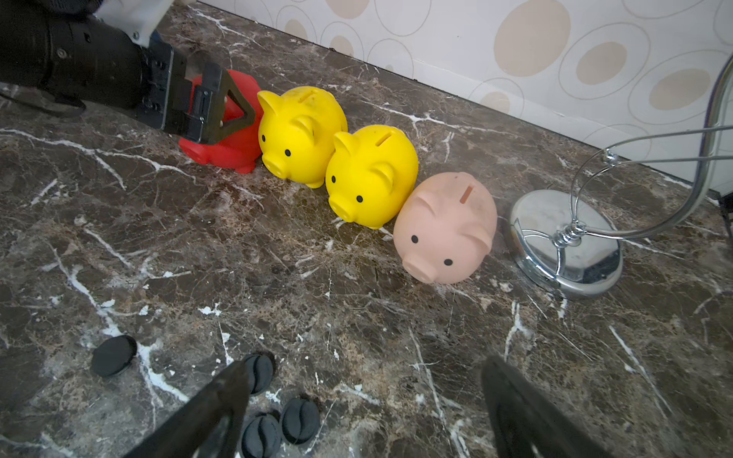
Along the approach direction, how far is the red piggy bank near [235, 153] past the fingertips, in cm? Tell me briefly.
26.7 centimeters along the approach axis.
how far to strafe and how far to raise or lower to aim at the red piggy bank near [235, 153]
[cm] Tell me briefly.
Go 16.7 centimeters left and 2.1 centimeters up.
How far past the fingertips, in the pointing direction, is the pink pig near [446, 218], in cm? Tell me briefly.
15.0 centimeters ahead.
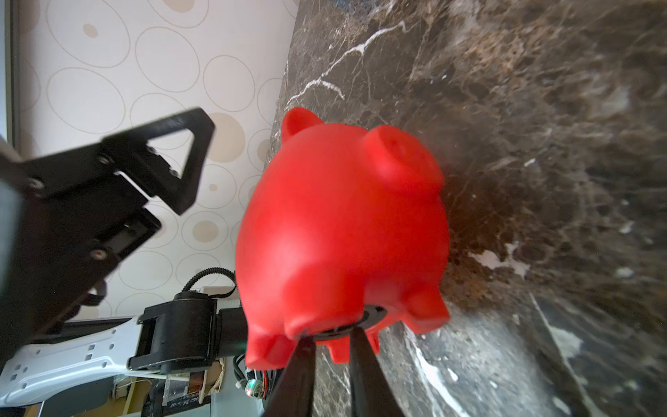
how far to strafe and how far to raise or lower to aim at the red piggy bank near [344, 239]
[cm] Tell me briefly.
Go 0.3 centimeters right and 4.4 centimeters up.
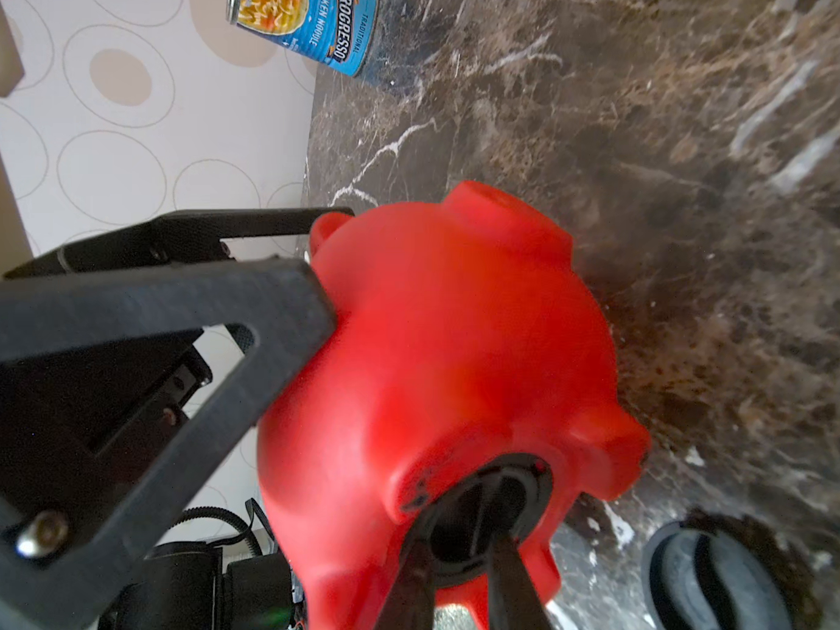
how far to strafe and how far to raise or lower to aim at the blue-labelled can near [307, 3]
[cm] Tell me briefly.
Go 13.1 centimeters left and 15.8 centimeters up.
